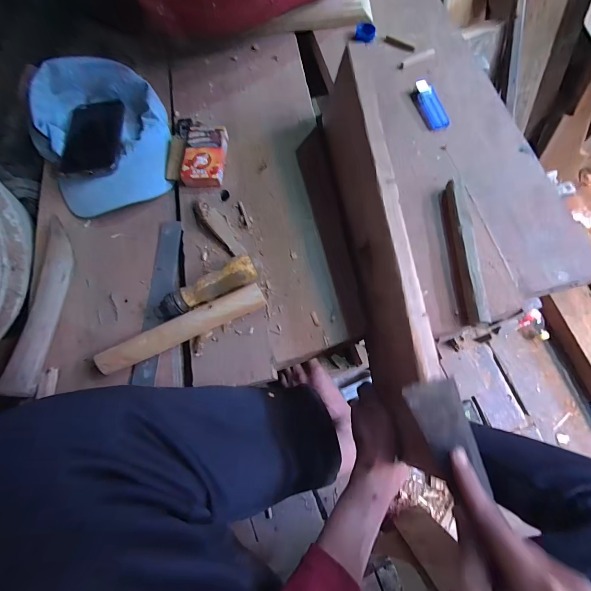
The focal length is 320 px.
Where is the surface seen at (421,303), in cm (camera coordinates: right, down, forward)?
(12.4, 0.8, 32.0)

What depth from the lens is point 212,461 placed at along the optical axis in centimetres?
27.9

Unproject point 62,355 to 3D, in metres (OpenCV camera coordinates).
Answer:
(-0.279, 0.072, 0.389)

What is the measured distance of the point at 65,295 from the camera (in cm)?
40.4

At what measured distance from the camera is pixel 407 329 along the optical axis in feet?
1.039

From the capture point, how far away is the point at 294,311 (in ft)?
1.289

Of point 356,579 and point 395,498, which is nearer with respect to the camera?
point 356,579

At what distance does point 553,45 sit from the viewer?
2.209 feet

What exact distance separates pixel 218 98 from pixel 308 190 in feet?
0.733

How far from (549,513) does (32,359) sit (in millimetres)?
729

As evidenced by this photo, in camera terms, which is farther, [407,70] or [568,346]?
[568,346]

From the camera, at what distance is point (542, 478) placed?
496 mm

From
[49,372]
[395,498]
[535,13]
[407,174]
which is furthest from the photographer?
[395,498]

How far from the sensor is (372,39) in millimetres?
517

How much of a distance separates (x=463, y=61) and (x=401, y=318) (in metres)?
0.447

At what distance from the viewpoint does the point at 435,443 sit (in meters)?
0.278

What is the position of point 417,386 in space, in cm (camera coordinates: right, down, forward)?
(11.3, 8.5, 30.2)

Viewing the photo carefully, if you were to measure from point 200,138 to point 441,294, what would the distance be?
38.0 centimetres

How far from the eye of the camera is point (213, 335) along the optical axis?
388mm

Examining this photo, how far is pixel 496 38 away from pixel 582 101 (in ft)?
1.407

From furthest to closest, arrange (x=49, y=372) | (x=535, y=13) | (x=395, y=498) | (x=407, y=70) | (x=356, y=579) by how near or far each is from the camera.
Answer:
(x=395, y=498) > (x=535, y=13) > (x=407, y=70) > (x=49, y=372) > (x=356, y=579)

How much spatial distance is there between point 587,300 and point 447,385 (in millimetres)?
999
